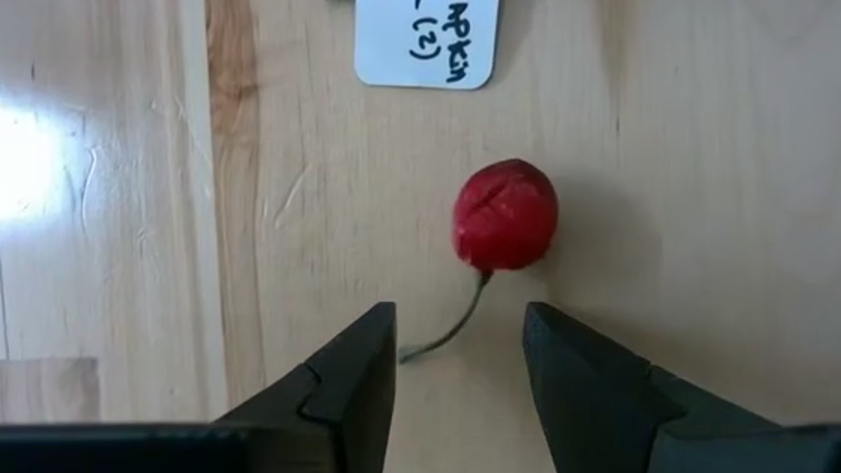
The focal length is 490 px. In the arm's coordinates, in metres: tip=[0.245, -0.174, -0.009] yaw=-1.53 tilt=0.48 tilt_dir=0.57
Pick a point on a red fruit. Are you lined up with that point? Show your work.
Red fruit: pixel (506, 203)
Where the gripper would land: (475, 324)
Gap right in the picture ~ 0.009 m
Gap up in the picture ~ 0.027 m
Picture right, in the arm's axes = (cos(yaw), sin(yaw)) = (cos(-1.53), sin(-1.53)) = (0.041, -0.999)
Picture up, in the arm's axes = (-sin(yaw), cos(yaw)) = (0.999, 0.041)
Move = gap right * picture right + gap up * picture up = 0.009 * (0.041, -0.999) + 0.027 * (0.999, 0.041) = (0.027, -0.008) m
New position = tip + move = (0.245, -0.174) + (0.027, -0.008) = (0.272, -0.182) m
Distance to move = sqrt(0.027**2 + (-0.008)**2) = 0.028 m
Lined up (within 0.02 m)? 0.028 >= 0.02, so no
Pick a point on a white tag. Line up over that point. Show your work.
White tag: pixel (427, 8)
Where the gripper would land: (475, 324)
Gap right in the picture ~ -0.010 m
Gap up in the picture ~ 0.076 m
Picture right, in the arm's axes = (cos(yaw), sin(yaw)) = (cos(-1.53), sin(-1.53)) = (0.041, -0.999)
Picture up, in the arm's axes = (-sin(yaw), cos(yaw)) = (0.999, 0.041)
Move = gap right * picture right + gap up * picture up = -0.010 * (0.041, -0.999) + 0.076 * (0.999, 0.041) = (0.076, 0.013) m
New position = tip + move = (0.245, -0.174) + (0.076, 0.013) = (0.321, -0.161) m
Distance to move = sqrt(0.076**2 + 0.013**2) = 0.077 m
Lined up to begin with (within 0.02 m)? 0.077 >= 0.02, so no
